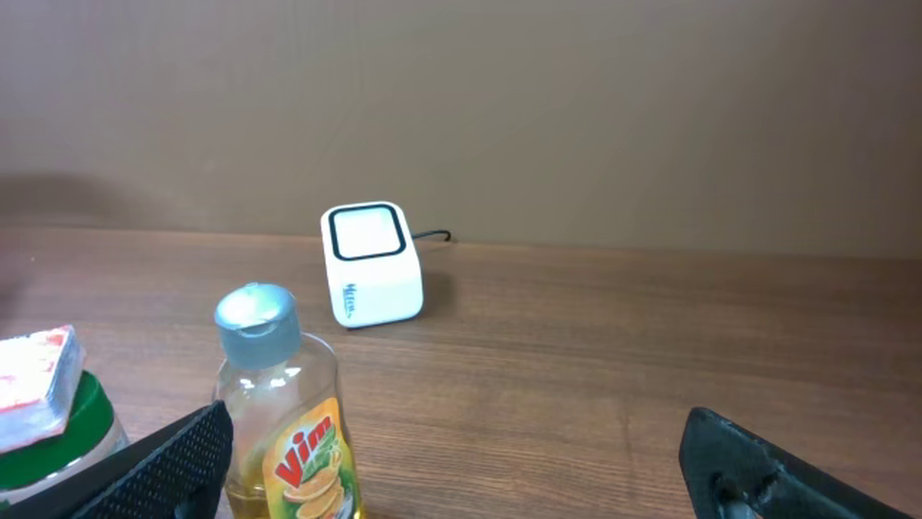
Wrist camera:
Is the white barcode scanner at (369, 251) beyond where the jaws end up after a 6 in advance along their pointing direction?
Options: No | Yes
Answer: Yes
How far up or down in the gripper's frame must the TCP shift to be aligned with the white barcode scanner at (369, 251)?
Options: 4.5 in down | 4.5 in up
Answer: 4.5 in down
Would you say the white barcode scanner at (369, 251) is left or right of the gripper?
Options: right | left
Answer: left
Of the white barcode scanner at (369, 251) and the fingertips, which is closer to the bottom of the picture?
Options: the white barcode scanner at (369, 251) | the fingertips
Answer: the fingertips
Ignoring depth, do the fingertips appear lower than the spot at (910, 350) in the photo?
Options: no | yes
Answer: yes
